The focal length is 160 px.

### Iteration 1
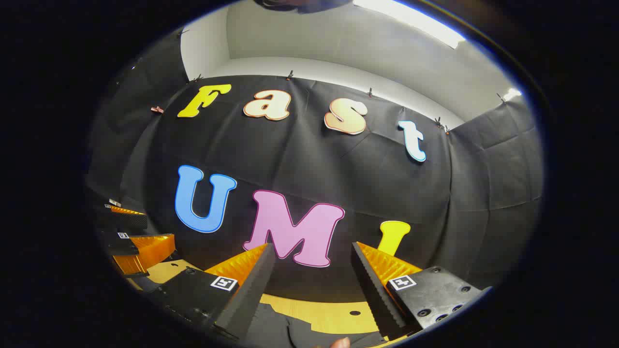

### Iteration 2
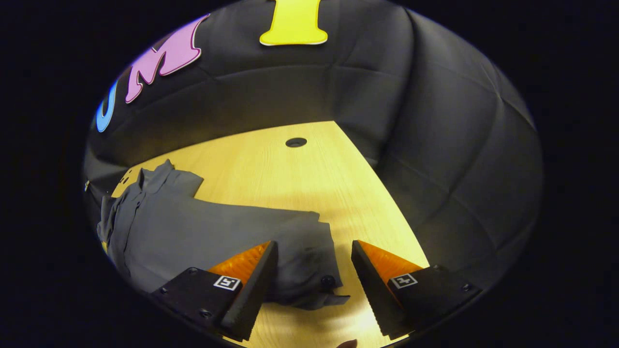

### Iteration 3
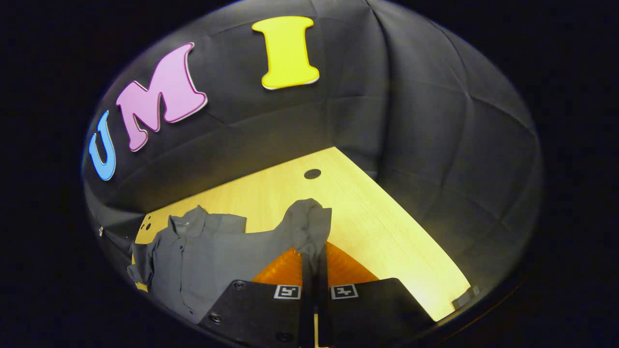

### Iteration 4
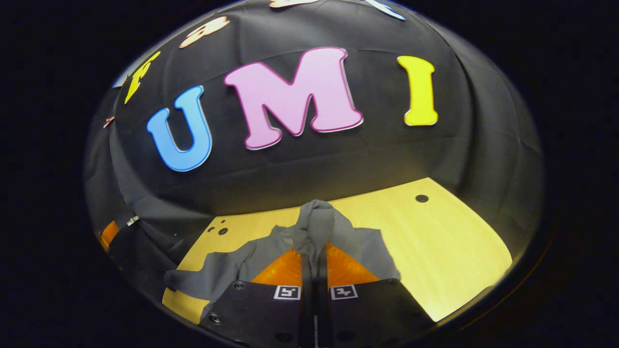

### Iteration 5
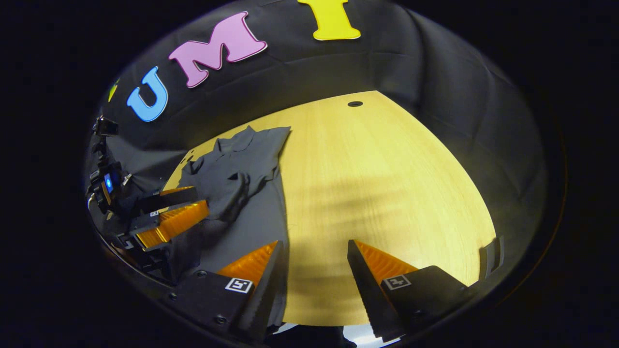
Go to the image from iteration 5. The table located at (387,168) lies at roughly 258mm from the camera.
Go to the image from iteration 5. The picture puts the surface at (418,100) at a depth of 453mm.
